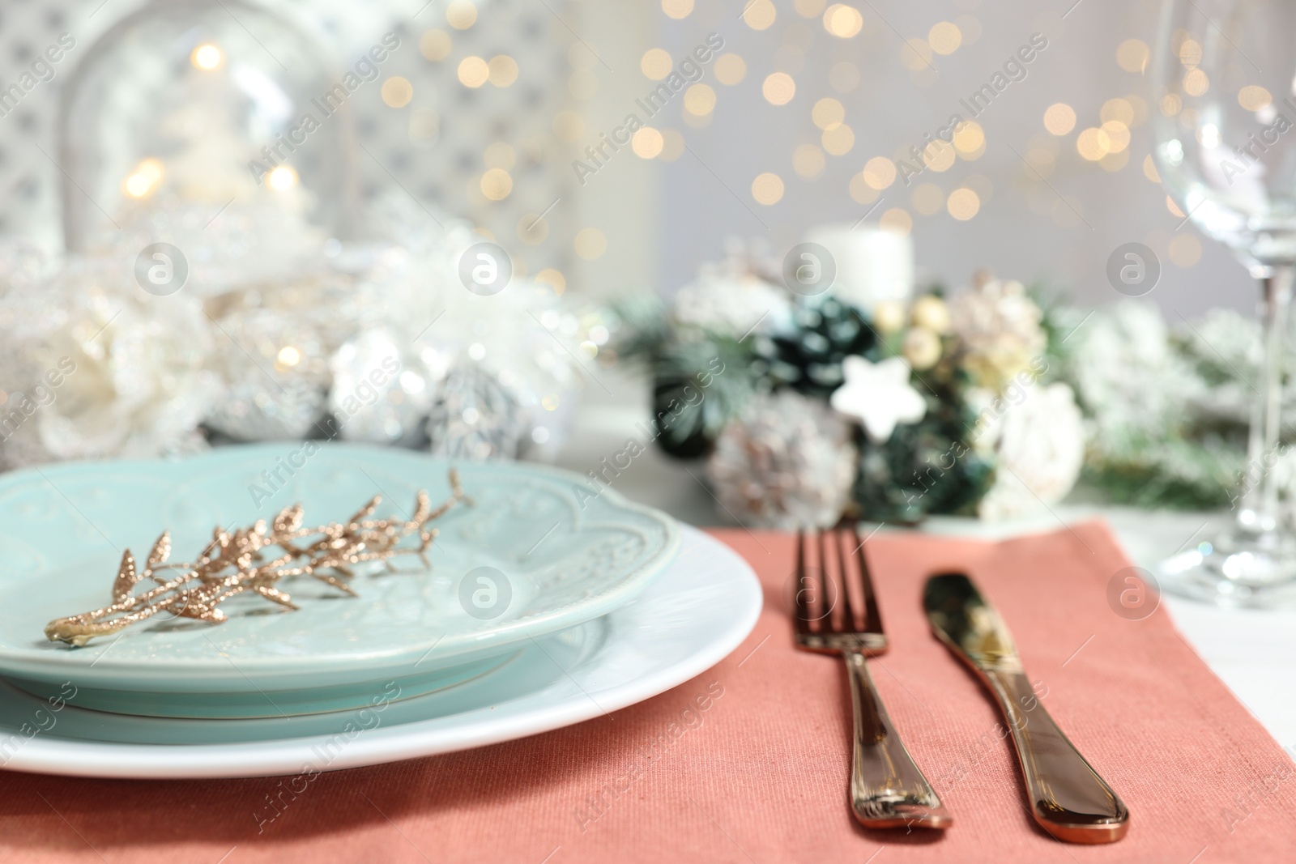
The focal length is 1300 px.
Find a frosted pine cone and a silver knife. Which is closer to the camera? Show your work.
Frosted pine cone: at (784, 464), depth ≈ 56.4 cm
Silver knife: at (1027, 718), depth ≈ 35.3 cm
Comparison: 35.3 < 56.4
Answer: silver knife
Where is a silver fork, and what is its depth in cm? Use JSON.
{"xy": [874, 729], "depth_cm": 34.5}
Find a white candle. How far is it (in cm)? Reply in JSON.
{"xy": [867, 263], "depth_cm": 67.2}
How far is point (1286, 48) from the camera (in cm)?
43.2
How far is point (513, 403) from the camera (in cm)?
59.1
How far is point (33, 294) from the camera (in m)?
0.526
